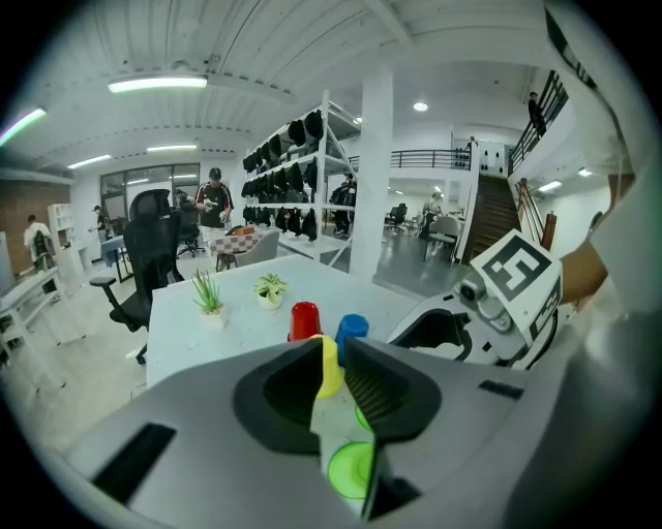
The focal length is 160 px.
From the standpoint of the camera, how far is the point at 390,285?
175.3cm

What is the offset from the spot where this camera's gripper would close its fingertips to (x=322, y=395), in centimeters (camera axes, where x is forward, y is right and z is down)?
(7.9, -2.2, 14.0)

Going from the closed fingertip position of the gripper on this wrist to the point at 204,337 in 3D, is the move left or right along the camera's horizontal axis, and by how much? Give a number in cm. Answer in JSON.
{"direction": "left", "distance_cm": 27.7}

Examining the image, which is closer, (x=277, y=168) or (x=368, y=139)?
(x=368, y=139)

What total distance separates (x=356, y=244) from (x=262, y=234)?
1240mm

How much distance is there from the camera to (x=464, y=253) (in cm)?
244.7

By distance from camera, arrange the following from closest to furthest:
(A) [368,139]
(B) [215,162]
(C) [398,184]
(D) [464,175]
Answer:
1. (A) [368,139]
2. (B) [215,162]
3. (D) [464,175]
4. (C) [398,184]

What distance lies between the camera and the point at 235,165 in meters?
4.109

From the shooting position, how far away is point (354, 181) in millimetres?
1482

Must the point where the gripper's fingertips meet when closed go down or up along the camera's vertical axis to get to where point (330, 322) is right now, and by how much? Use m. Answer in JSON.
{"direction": "down", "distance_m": 0.085}

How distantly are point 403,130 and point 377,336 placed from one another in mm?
8189

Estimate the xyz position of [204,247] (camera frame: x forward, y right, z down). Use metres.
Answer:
(3.112, -3.040, -0.391)

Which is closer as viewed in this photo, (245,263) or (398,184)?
(245,263)

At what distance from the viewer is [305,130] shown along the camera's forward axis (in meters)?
1.115

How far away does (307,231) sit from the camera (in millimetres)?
1285

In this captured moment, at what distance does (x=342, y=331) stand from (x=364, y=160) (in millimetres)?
1526

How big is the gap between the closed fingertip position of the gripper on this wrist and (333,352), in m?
0.100

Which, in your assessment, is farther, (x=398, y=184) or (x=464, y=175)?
(x=398, y=184)

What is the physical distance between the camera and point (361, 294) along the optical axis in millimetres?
471

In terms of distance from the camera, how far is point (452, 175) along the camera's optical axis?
4.696 meters

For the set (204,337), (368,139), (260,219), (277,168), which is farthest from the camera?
(260,219)

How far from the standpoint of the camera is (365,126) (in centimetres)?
116.5

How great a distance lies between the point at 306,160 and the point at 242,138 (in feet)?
11.307

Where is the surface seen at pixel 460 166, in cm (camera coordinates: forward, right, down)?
(450.4, 512.0, -385.1)

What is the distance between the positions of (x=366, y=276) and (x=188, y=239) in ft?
12.127

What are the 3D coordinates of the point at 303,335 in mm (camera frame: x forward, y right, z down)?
(260, -49, 127)

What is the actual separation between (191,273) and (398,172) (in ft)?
25.809
